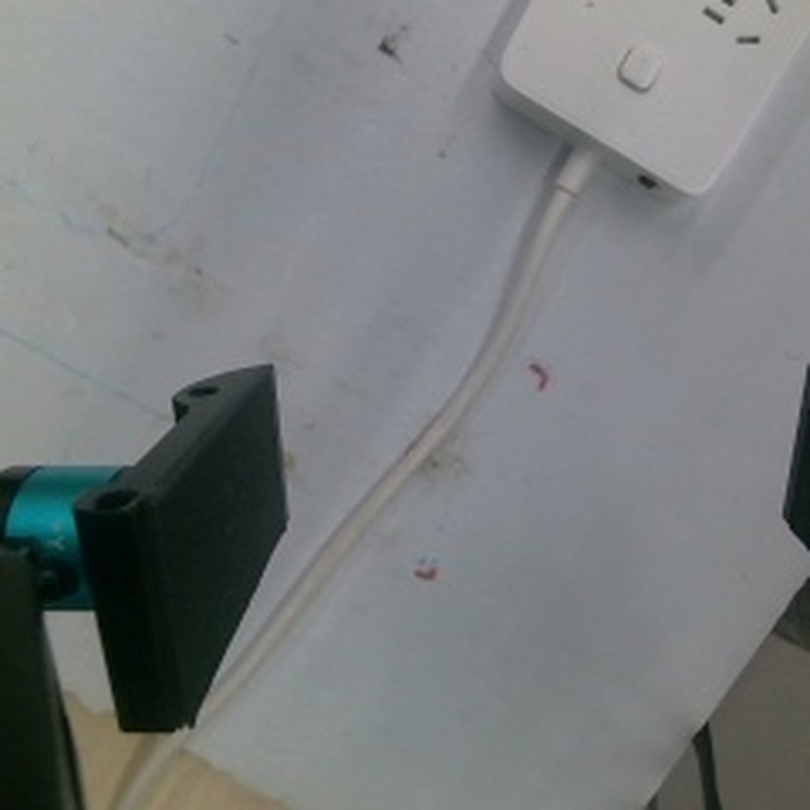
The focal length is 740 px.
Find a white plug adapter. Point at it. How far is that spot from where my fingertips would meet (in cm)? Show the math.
Where the fingertips would meet: at (535, 453), depth ≈ 11.4 cm
White plug adapter: at (642, 75), depth ≈ 24.4 cm
Ahead = object depth − fingertip depth = 24.4 − 11.4 = 13.0 cm
Right of the fingertips ≈ 4.7 cm
Down from the fingertips ≈ -11.7 cm
Distance = √(ahead² + right² + down²) = √(13.0² + 4.7² + (-11.7)²) = 18.1 cm
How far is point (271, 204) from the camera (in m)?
0.280
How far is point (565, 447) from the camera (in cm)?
29.8
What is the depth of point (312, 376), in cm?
29.2
